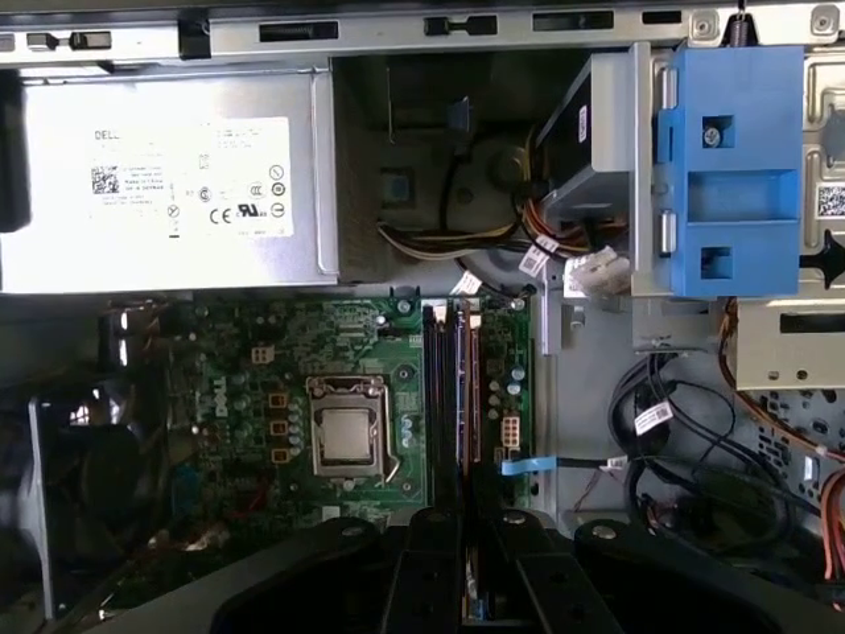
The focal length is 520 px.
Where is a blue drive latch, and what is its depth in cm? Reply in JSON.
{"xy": [729, 138], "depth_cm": 17.3}
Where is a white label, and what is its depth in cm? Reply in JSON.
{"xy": [655, 415], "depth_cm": 30.8}
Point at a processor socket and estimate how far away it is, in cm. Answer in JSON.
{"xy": [350, 406], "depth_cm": 33.6}
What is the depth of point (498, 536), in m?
0.109
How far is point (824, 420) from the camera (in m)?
0.278
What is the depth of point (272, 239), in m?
0.191
